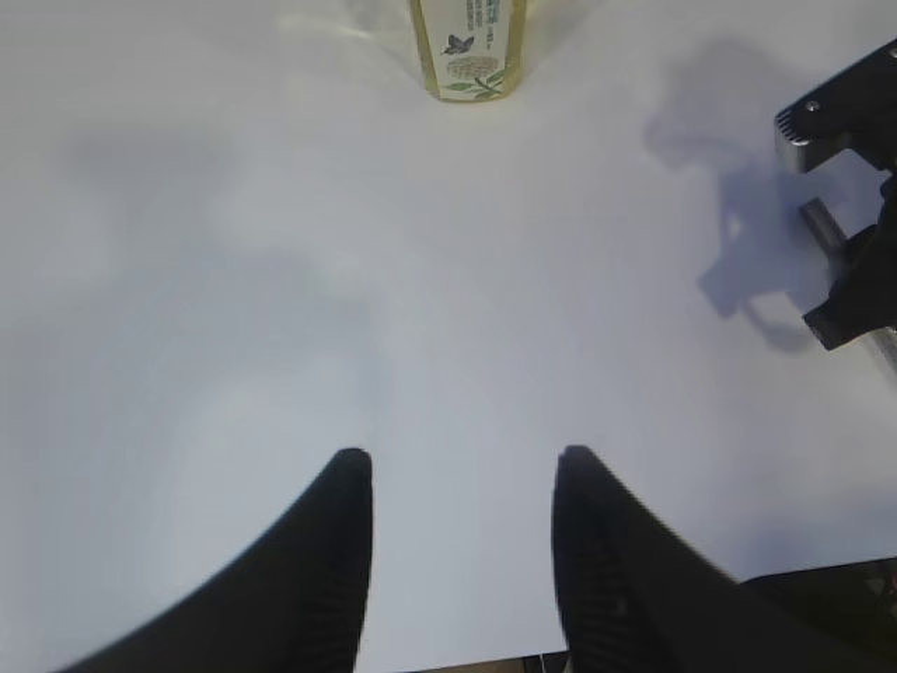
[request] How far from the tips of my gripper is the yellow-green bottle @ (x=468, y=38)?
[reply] 29.0 centimeters.
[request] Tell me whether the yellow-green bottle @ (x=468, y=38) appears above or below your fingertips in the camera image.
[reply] Above.
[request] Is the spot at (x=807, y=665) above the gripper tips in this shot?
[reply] No.
